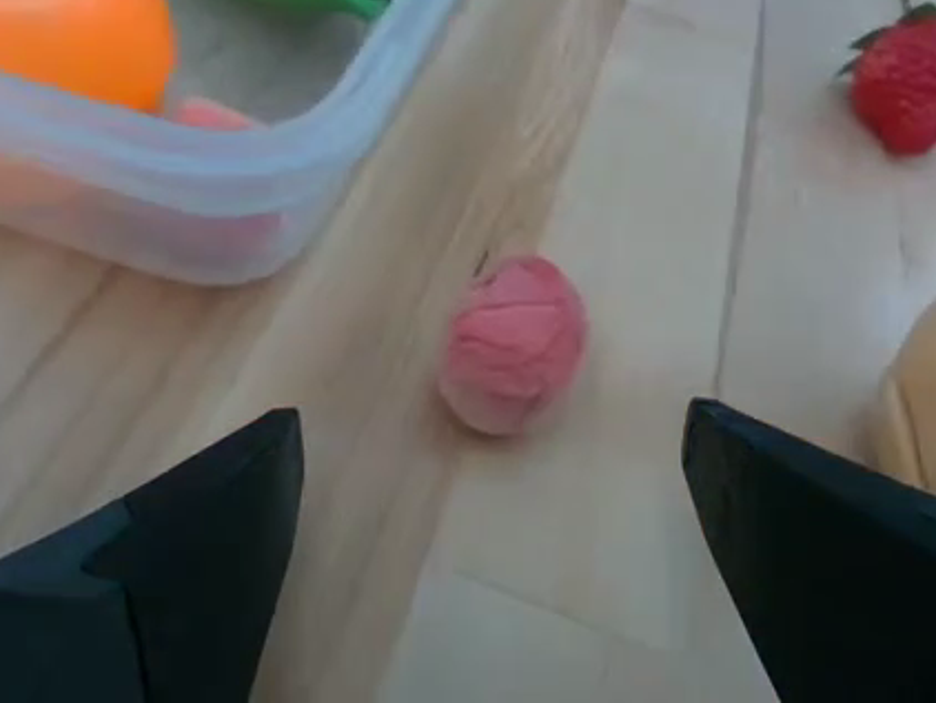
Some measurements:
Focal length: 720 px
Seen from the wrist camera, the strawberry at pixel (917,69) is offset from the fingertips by 12.3 cm right.
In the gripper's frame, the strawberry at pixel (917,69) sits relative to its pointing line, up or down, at 5.1 cm up.
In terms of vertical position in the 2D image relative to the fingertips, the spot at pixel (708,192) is further up.
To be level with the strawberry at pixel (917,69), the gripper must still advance 10.7 cm.
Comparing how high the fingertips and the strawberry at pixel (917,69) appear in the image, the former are lower.
